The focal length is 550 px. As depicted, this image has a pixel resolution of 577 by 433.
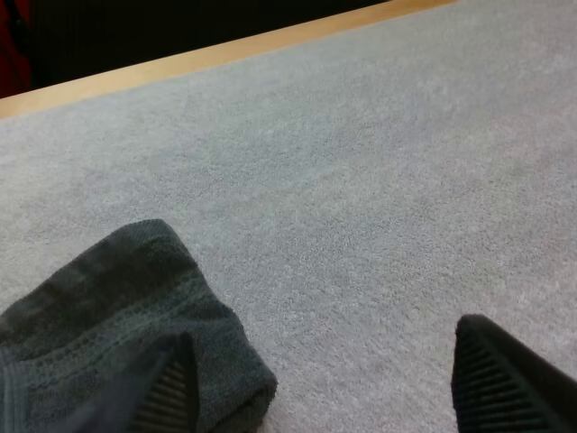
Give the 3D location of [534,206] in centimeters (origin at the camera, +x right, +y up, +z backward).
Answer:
(18.3, 1.6, -43.4)

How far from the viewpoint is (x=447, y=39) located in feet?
2.062

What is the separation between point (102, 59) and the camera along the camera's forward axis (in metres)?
1.172

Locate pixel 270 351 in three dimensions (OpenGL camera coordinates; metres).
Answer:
(-0.020, -0.083, -0.365)

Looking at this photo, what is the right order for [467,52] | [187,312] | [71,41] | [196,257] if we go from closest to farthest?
[187,312] < [196,257] < [467,52] < [71,41]

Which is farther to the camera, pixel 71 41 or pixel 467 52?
pixel 71 41

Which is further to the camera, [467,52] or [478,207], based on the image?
[467,52]

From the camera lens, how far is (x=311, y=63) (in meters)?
0.621

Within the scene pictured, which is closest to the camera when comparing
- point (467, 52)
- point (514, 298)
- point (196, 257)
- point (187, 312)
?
point (187, 312)

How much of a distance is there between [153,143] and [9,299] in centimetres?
19.9

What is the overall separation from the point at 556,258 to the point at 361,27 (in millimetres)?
393

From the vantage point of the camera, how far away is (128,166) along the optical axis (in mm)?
521

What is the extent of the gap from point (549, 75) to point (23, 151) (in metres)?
0.534

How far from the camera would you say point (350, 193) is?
0.465m

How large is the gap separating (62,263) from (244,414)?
0.229m

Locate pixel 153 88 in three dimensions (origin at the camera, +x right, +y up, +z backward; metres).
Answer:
(-0.163, 0.153, -0.614)

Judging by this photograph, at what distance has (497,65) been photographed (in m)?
0.581

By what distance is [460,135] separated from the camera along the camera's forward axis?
1.658ft

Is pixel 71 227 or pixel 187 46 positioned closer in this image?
pixel 71 227

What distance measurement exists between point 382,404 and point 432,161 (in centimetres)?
23.4

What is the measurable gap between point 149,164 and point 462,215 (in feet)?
0.945

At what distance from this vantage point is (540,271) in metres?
0.388

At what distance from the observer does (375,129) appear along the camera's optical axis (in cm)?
52.5
